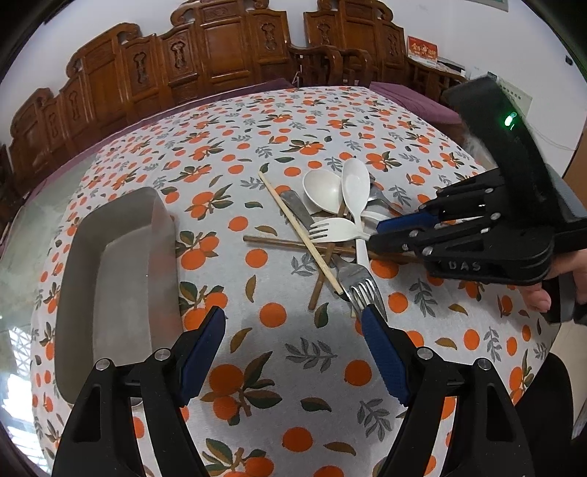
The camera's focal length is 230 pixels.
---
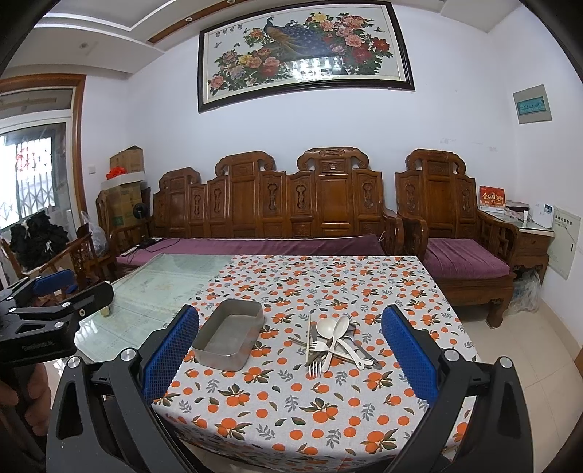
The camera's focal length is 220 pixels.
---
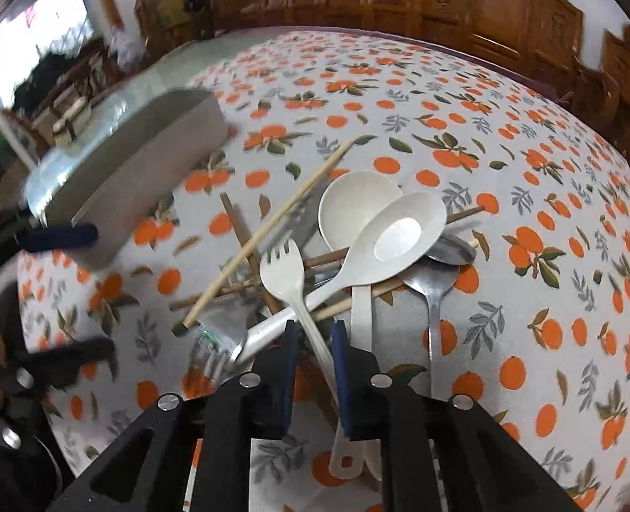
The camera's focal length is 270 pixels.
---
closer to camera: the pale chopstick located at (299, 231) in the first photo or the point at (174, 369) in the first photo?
The point at (174, 369) in the first photo is closest.
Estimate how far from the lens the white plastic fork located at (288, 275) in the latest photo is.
It's roughly 147 mm from the lens.
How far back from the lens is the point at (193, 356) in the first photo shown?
Roughly 73 mm.
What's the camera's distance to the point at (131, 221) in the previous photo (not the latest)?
1781 mm from the camera.
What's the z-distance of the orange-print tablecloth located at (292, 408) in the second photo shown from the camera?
329 mm, roughly.
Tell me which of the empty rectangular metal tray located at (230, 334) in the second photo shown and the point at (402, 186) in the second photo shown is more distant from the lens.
That's the point at (402, 186) in the second photo shown.
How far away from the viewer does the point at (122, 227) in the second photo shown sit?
Somewhere near 1670 mm.
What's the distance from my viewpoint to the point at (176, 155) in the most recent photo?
Roughly 204 mm from the viewpoint.
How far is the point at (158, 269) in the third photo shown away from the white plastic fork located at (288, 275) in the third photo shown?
It's about 107 mm.
